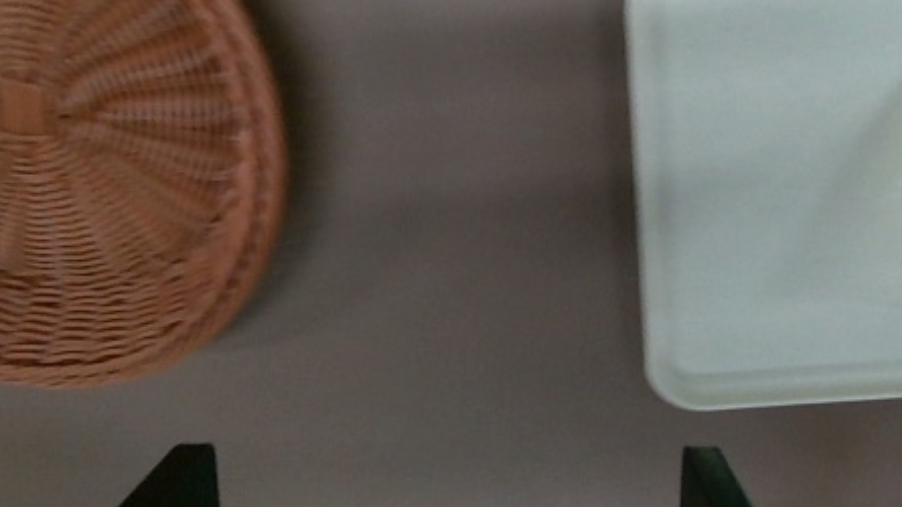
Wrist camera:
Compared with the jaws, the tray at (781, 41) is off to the right.
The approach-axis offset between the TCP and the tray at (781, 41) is 24 cm.
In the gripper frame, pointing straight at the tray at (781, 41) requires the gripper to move up.
